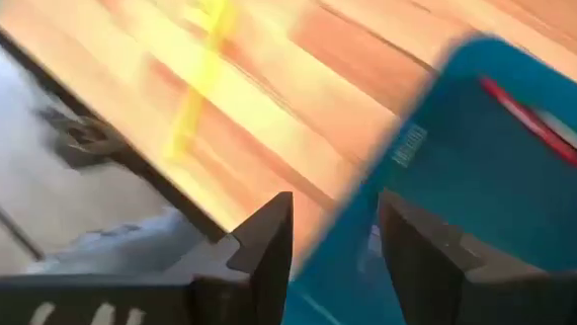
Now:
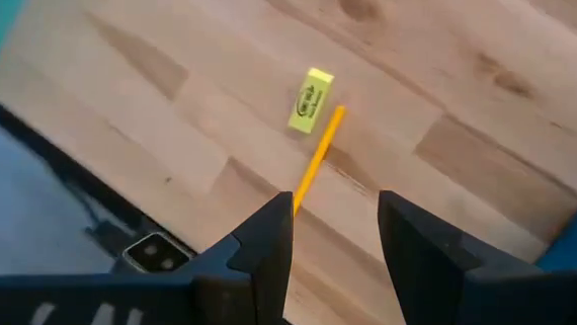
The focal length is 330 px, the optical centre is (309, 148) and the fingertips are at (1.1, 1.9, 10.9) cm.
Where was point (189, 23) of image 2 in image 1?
out of view
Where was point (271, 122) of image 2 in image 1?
[178, 20]
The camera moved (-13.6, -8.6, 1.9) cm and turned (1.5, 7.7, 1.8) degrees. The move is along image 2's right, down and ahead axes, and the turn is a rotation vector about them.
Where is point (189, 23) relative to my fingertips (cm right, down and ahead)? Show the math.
Same point in image 1: out of view, so can't triangulate
Depth by eye ~ 27.4 cm
Right of the camera = (x - centre x) * depth / focal length = (189 - 309) * 27.4 / 330 = -10.0 cm
Down from the camera = (y - centre y) * depth / focal length = (23 - 148) * 27.4 / 330 = -10.4 cm
From the fingertips = (right, down, depth) - fingertips = (-10.0, -10.4, 27.4) - (1.1, 1.9, 10.9) = (-11.1, -12.3, 16.5) cm
Between the fingers? no
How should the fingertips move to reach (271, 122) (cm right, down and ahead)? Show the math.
Same point in image 1: (178, 20)
Lens distortion: small
Without the rotation = (178, 20) rotated by (-1.5, -7.7, -1.8) degrees = (121, 27)
Shift in x = 121 - 271 = -150 px
Pixels from centre = 121 - 309 = -188 px
Depth = (focal length * move right - pixels from centre * move ahead) / shift = (330 * (-13.6) - (-188) * 1.9) / (-150) = (-4488 - (-357.2)) / (-150) = -4130.8 / (-150) = 27.5 cm
Right of the camera = (x - centre x) * depth / focal length = (271 - 309) * 27.5 / 330 = -3.2 cm
Down from the camera = (y - centre y) * depth / focal length = (122 - 148) * 27.5 / 330 = -2.2 cm
From the fingertips = (right, down, depth) - fingertips = (-3.2, -2.2, 27.5) - (1.1, 1.9, 10.9) = (-4.3, -4.1, 16.6) cm
Between the fingers? no
